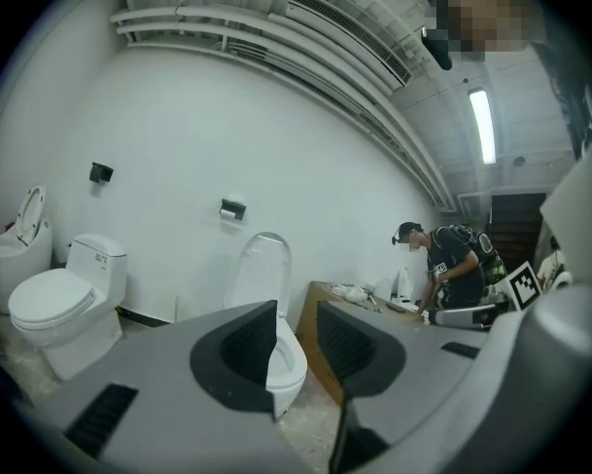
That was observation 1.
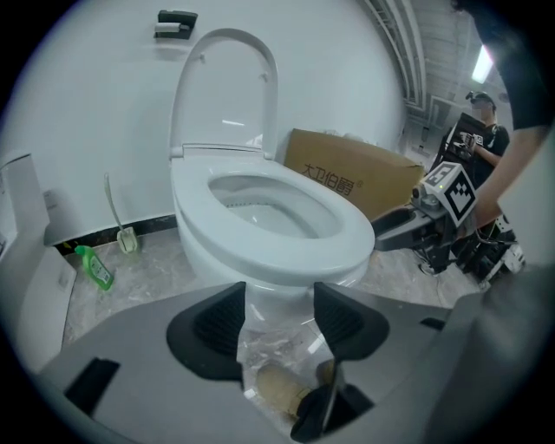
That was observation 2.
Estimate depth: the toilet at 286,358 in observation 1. 2 feet.
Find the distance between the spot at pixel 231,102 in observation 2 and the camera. 1 foot.
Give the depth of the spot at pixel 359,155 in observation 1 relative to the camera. 5 feet.
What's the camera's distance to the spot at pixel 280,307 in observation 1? 3 feet.
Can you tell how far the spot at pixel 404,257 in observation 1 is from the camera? 7 feet.
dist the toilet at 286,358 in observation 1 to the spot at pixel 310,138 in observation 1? 6 feet.
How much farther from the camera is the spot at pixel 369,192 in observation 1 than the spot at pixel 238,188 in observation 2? 4 feet.
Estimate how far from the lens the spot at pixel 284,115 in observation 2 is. 2 feet.
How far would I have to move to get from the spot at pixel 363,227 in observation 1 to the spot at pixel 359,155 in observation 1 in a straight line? 3 feet.
